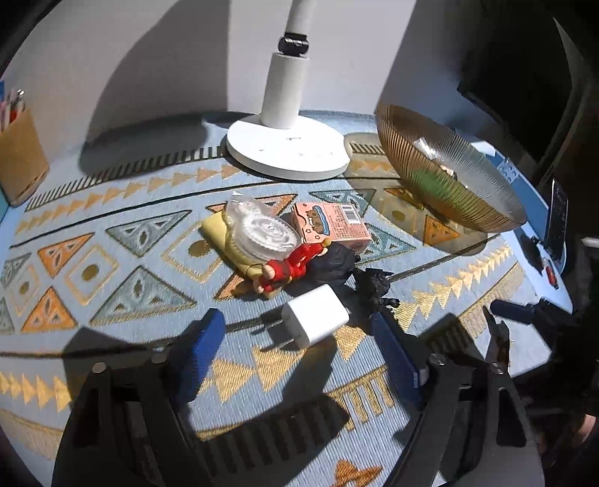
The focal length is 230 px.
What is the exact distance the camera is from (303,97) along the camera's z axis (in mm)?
307

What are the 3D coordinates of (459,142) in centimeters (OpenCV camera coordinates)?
(30.8, -20.4, 31.9)

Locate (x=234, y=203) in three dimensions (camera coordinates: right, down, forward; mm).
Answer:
(-47, -36, 168)

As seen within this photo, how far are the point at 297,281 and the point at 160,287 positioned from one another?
0.097 meters

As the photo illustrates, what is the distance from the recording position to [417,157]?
188mm

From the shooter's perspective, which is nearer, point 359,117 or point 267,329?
point 267,329

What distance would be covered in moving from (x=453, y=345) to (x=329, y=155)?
23.2 centimetres

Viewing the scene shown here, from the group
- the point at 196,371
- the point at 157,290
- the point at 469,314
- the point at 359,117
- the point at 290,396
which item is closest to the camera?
the point at 196,371

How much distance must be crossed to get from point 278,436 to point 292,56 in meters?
0.342

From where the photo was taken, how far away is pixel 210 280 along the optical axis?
0.488 feet

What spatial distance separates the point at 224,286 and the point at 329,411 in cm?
10.5

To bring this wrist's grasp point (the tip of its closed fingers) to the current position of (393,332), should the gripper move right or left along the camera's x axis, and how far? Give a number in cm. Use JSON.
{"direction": "right", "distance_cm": 4.3}

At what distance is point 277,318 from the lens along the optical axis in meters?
0.142

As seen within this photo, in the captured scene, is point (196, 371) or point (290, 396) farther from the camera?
point (290, 396)

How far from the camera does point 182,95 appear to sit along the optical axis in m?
0.240

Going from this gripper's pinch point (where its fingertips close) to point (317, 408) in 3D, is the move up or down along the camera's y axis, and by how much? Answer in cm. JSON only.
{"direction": "down", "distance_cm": 5.8}

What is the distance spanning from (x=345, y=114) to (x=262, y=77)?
0.163 meters

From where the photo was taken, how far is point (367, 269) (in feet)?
0.481

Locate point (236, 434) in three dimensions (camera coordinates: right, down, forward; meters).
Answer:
(-0.033, 0.101, 0.093)

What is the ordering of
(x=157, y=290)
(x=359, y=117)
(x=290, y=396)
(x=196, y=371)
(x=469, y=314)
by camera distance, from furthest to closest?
(x=359, y=117), (x=469, y=314), (x=157, y=290), (x=290, y=396), (x=196, y=371)

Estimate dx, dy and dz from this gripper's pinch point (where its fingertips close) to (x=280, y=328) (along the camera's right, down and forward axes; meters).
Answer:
(-0.010, 0.014, 0.008)

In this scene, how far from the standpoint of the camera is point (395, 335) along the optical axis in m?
0.088

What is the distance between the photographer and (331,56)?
0.256 m

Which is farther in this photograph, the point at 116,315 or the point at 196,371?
the point at 116,315

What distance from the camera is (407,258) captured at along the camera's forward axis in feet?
0.641

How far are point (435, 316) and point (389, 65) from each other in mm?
402

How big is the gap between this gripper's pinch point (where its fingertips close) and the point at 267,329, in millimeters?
24
